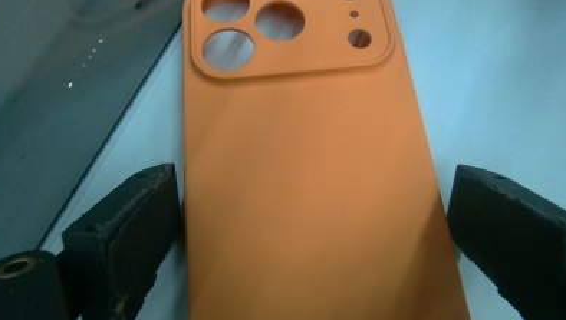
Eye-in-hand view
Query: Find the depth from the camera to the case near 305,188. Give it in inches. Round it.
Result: 3 in
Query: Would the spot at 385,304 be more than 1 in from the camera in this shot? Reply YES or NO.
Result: YES
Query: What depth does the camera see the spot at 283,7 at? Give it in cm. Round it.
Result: 12 cm
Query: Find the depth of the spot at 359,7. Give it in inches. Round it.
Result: 4 in
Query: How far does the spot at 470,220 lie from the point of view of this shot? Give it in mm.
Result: 78 mm
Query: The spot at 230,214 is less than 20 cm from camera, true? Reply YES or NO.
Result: YES
